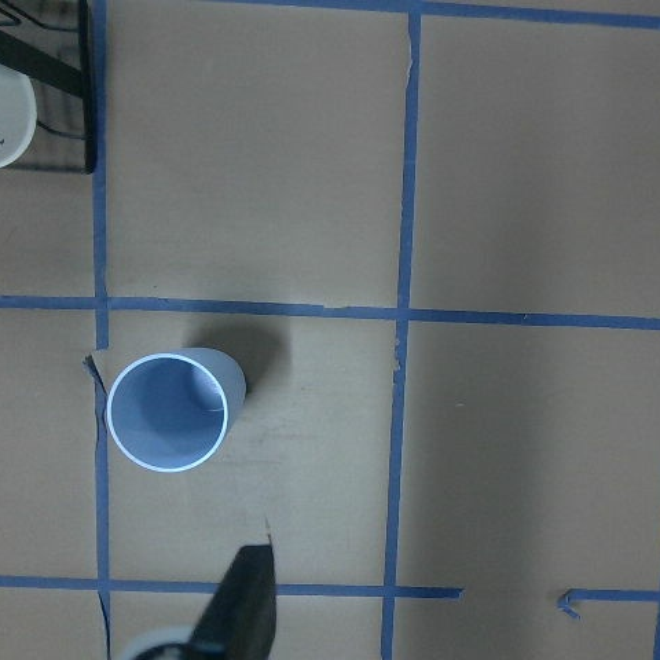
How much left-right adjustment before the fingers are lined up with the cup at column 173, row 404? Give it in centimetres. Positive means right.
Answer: -20.2
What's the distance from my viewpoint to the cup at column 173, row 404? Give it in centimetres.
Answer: 50.0
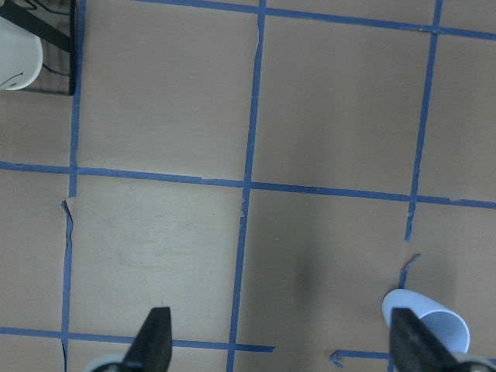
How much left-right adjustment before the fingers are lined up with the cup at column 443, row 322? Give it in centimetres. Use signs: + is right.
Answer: 24.0
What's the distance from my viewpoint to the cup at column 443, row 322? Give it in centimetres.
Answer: 46.7
